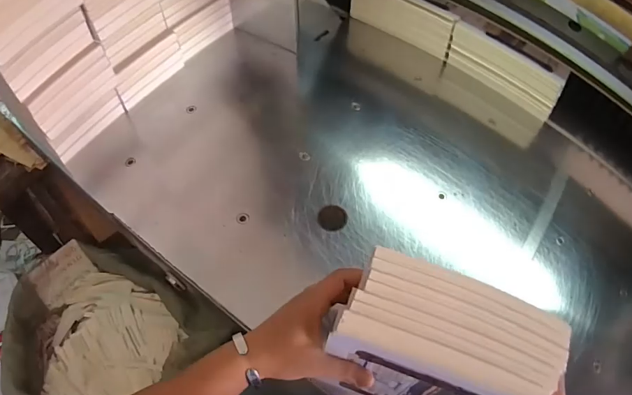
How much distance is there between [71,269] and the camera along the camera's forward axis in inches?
33.51

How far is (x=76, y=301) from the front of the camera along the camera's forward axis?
0.832 metres

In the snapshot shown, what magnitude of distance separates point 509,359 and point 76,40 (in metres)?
0.633

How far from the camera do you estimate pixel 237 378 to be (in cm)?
39.3

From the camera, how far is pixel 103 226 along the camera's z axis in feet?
2.966

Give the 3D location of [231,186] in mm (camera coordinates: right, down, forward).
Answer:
(-185, -26, 938)

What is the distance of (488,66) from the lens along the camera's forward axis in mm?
694

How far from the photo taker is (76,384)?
0.632 meters

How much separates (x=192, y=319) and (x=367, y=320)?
476 millimetres

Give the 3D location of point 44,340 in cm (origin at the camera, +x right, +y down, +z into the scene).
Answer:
(-59.3, 29.7, 77.3)

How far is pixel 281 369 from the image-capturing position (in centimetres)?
40.0

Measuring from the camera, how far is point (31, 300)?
29.61 inches

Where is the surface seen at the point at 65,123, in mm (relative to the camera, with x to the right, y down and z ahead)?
(-359, -122, 552)

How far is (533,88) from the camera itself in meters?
0.656
